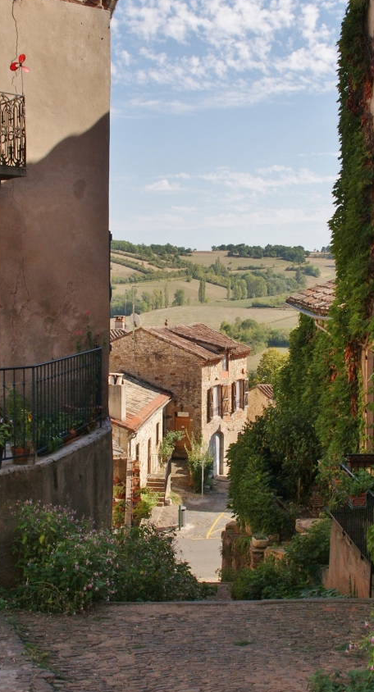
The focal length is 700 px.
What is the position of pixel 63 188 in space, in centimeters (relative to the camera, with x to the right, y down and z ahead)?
(-184, -237, 1051)

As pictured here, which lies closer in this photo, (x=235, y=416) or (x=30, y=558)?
(x=30, y=558)

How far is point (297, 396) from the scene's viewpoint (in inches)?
645

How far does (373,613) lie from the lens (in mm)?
4331

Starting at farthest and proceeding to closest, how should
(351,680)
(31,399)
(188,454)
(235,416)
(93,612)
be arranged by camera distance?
(235,416), (188,454), (31,399), (93,612), (351,680)

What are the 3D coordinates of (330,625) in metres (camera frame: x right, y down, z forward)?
(1.44, 2.80, 7.11)

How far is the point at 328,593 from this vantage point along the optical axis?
9237 millimetres

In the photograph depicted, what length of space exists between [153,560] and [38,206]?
5.20m

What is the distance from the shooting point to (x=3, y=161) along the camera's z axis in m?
9.18

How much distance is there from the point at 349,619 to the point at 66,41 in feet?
28.7

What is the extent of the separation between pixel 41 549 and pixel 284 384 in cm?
1072

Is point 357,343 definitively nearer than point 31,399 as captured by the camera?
No

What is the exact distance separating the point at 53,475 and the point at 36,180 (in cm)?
438

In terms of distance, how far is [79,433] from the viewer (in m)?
9.80

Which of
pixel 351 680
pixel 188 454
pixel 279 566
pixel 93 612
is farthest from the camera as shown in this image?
pixel 188 454

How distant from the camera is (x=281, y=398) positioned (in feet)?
57.1

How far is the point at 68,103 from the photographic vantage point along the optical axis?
34.6 ft

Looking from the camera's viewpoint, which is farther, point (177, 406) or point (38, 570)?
point (177, 406)

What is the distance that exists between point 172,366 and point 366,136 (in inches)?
960

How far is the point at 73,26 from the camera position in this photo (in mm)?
10511

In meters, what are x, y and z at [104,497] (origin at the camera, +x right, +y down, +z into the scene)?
(-1.20, 2.21, 10.39)

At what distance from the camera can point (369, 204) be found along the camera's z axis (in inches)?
434

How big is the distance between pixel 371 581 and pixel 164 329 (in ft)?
100
